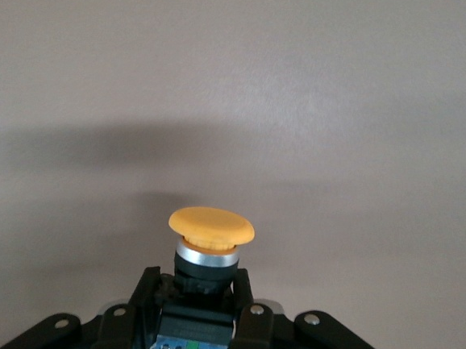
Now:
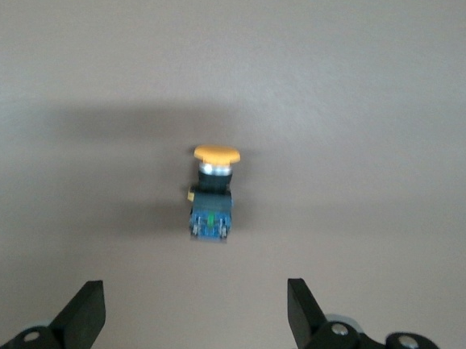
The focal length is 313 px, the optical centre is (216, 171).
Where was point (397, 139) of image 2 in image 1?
[440, 131]
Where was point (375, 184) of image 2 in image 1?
[417, 192]
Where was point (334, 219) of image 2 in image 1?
[368, 241]
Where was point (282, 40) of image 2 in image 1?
[283, 13]
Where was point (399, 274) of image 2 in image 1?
[458, 306]
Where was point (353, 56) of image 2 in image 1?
[376, 28]
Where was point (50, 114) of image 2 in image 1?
out of view
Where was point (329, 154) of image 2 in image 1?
[355, 157]
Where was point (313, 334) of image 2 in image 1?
on the gripper
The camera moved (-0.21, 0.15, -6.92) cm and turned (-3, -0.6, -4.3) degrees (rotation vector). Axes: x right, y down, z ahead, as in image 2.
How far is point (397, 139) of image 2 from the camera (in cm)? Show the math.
Match in image 1: (440, 131)
Lens distortion: small
Without the rotation = (440, 131) rotated by (3, 0.6, 4.3) degrees = (450, 131)
Shift in x = 450 - 397 = 53 px
Pixels from centre = 450 - 216 = 234 px
Depth = (focal length * move right - pixels from centre * move ahead) / shift = (313 * (-0.21) - 234 * (-6.92)) / 53 = (-65.73 - (-1619.28)) / 53 = 1553.55 / 53 = 29.3 cm
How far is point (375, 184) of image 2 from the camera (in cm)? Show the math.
Match in image 1: (417, 192)
Lens distortion: small
Without the rotation = (417, 192) rotated by (3, 0.6, 4.3) degrees = (419, 191)
Shift in x = 419 - 375 = 44 px
Pixels from centre = 419 - 216 = 203 px
Depth = (focal length * move right - pixels from centre * move ahead) / shift = (313 * (-0.21) - 203 * (-6.92)) / 44 = (-65.73 - (-1404.76)) / 44 = 1339.03 / 44 = 30.4 cm
